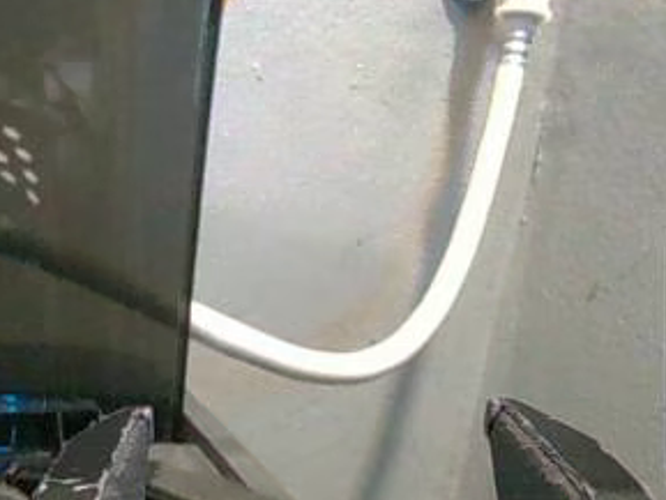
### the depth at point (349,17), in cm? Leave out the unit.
70

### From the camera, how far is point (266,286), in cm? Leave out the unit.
73

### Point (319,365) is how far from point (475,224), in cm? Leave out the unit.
17

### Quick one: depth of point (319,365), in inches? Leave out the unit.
19

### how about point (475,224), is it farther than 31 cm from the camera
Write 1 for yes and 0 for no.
1

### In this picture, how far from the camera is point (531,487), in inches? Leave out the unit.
4

